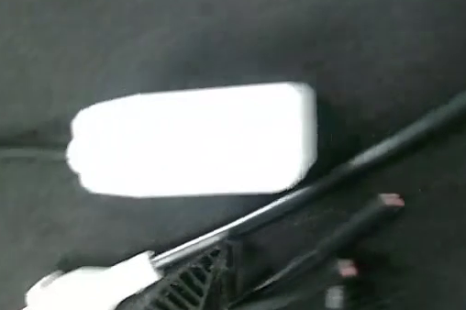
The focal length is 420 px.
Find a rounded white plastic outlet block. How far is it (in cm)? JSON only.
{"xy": [245, 138], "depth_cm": 8.1}
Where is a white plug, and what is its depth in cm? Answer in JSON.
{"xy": [73, 303], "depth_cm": 12.9}
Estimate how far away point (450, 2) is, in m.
0.09
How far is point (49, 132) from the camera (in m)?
0.12
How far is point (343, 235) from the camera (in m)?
0.11
